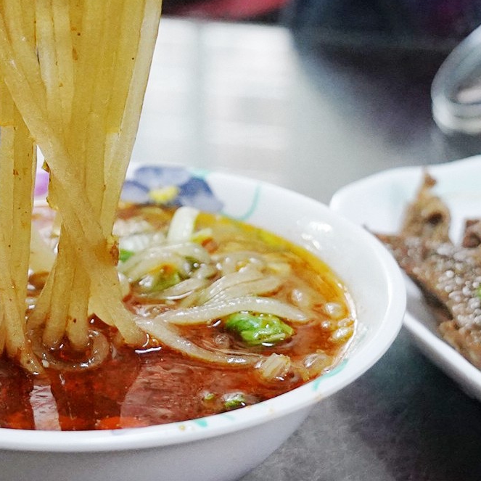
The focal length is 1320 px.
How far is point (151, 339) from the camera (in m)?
0.380
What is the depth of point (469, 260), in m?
0.435
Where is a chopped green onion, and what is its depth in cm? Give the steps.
Position in the image: (258, 328)
Edges: (223, 322), (293, 334)
Size in the image = sqrt((293 - 223)^2 + (334 - 322)^2) = 71 px
Actual size: about 2.0 cm
Distance = focal length * actual size / size in the image = 1320 * 2.0 / 71 = 37.2 cm
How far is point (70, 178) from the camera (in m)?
0.370
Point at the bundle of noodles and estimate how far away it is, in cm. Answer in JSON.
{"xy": [43, 99], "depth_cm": 37.1}
